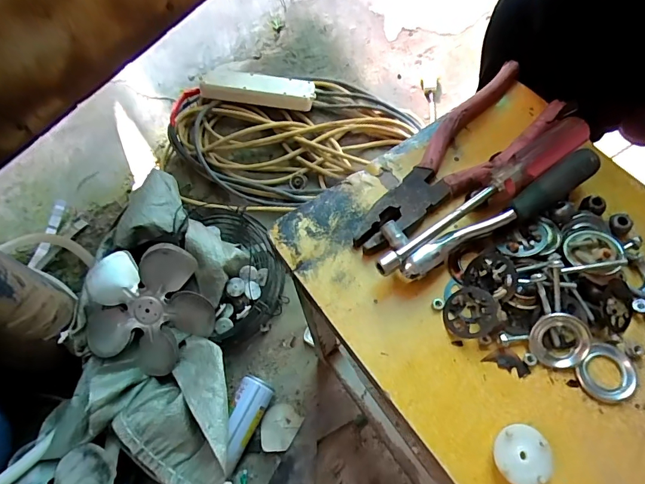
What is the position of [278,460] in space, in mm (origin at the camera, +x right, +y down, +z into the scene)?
(-65, 322, 611)

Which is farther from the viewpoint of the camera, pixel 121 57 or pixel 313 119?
pixel 313 119

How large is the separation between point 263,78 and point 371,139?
25.7cm

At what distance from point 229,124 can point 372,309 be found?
72.2cm

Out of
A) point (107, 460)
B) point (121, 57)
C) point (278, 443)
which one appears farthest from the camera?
point (121, 57)

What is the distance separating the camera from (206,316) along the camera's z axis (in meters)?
0.615

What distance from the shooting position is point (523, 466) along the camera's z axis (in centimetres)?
21.1

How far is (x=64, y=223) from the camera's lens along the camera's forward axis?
822mm

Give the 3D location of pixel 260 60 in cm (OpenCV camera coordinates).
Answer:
(-13.8, -40.7, 94.3)

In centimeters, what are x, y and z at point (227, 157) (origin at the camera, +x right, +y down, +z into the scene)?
(-18.9, -16.8, 83.6)

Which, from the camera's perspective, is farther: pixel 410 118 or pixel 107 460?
pixel 410 118

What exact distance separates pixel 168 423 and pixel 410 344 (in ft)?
1.425

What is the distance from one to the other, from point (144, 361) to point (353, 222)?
0.469 meters

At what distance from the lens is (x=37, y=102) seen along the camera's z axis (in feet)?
2.212

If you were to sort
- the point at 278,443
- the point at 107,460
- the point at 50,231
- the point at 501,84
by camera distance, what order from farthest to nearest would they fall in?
1. the point at 50,231
2. the point at 278,443
3. the point at 107,460
4. the point at 501,84

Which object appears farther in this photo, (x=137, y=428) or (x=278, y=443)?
(x=278, y=443)

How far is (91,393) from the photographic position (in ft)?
1.818

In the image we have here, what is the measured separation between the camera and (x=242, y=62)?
951mm

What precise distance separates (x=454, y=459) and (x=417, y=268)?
4.21 inches

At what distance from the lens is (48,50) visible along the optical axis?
2.115 feet

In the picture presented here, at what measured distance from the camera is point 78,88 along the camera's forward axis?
0.706 m

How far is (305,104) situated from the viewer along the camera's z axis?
0.858 metres
